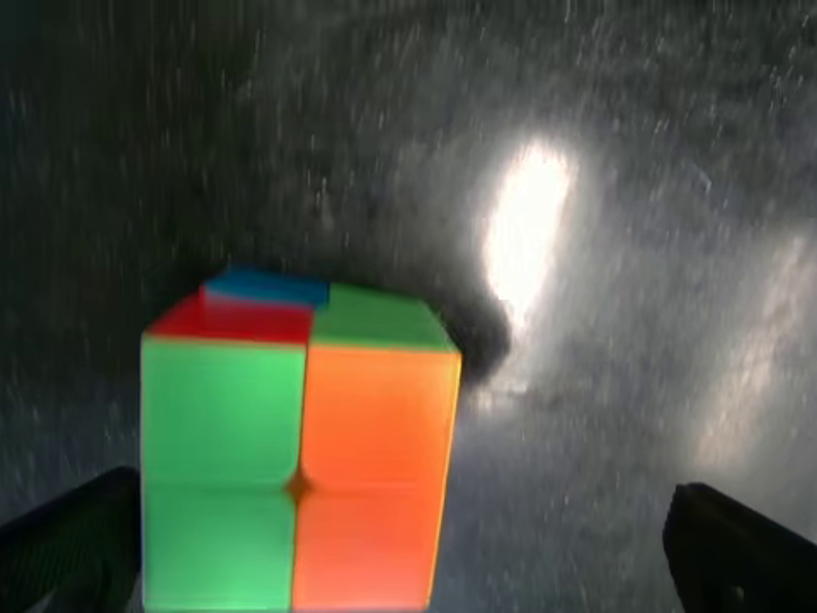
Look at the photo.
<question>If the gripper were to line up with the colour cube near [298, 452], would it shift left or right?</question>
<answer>With respect to the fingers, the colour cube near [298, 452] is located on the left.</answer>
